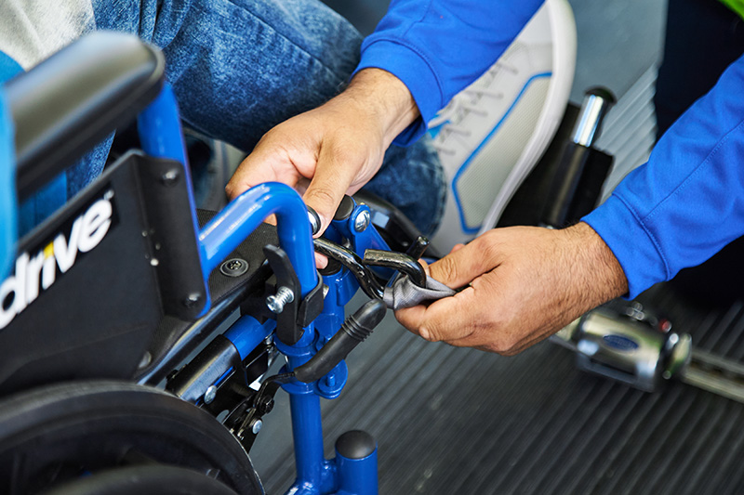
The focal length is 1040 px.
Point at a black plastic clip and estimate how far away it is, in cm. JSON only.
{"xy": [292, 287], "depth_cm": 70.5}
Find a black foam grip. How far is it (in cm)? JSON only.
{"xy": [342, 342], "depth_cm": 73.7}
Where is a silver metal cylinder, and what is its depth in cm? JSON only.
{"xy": [591, 116], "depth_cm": 105.7}
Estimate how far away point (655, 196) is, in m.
0.875
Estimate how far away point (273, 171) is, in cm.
87.2
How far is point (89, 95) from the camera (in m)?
0.497
